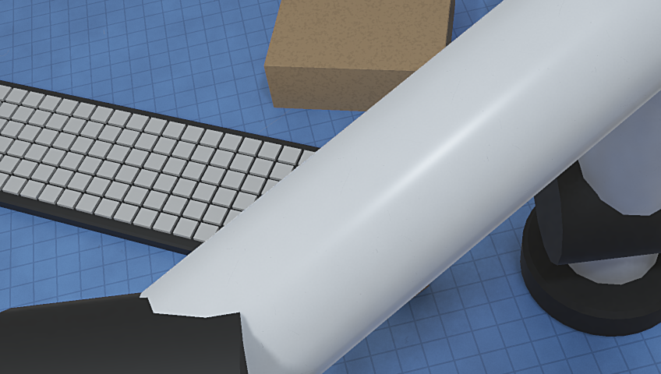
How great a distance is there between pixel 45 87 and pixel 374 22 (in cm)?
33.6

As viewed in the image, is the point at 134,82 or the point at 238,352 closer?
the point at 238,352

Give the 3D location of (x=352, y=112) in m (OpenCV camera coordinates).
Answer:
(0.020, -0.068, 0.830)

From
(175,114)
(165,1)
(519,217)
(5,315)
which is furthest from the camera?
(165,1)

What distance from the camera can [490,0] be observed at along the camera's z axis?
0.898 m

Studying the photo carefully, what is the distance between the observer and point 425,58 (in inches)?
30.77

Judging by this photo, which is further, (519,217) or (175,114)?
(175,114)

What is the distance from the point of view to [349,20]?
2.690 ft

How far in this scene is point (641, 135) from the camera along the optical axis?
0.498 m

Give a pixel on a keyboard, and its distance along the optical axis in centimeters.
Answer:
(131,167), 79.8 centimeters

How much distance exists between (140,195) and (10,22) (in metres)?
0.312

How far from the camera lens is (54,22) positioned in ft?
3.122

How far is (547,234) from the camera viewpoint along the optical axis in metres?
0.636

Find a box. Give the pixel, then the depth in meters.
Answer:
(351,50), 0.797 meters

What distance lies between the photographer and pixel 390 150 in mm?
353

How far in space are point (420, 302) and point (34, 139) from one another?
0.391 metres

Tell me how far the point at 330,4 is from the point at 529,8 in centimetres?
48.7

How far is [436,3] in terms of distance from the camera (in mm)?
821

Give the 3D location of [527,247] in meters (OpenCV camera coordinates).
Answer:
(0.149, 0.046, 0.684)
